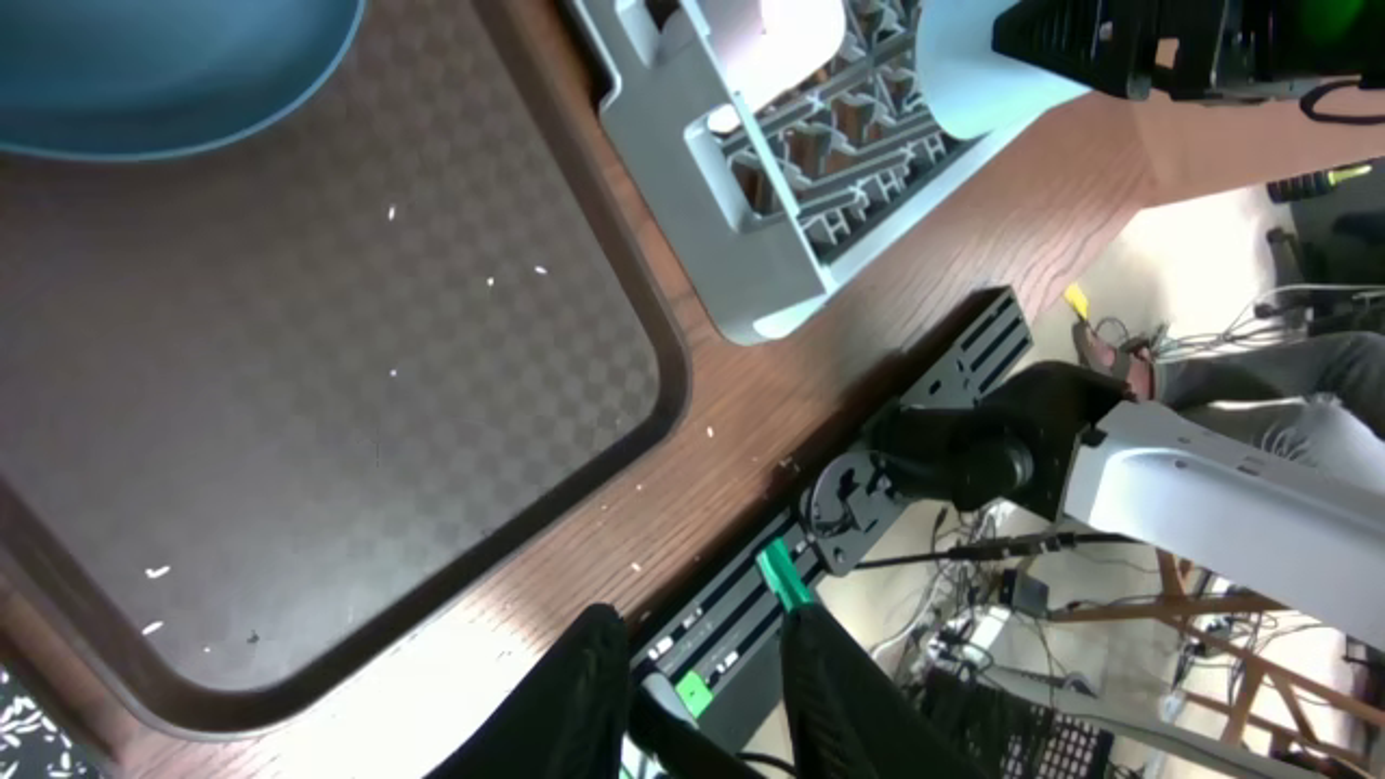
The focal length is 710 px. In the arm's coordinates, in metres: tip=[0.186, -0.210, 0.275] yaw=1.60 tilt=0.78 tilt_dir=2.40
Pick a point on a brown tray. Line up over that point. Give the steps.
Brown tray: pixel (343, 360)
Where the gripper would land: (354, 494)
Offset right in the image ≈ -0.008 m
Offset up in the image ≈ 0.061 m
Image right, in the arm's axes = (cos(yaw), sin(yaw)) = (cos(1.60), sin(1.60)) = (-0.029, 1.000)
Image up, in the arm's axes = (-sin(yaw), cos(yaw)) = (-1.000, -0.029)
Move = offset right × image right + offset up × image up = -0.008 × (-0.029, 1.000) + 0.061 × (-1.000, -0.029) = (-0.061, -0.010) m
New position = tip + move = (0.186, -0.210) + (-0.061, -0.010) = (0.125, -0.220) m
Distance to move = √((-0.061)² + (-0.010)²) = 0.062 m
Lined up to begin with (within 0.02 m)? 0.062 ≥ 0.02, so no
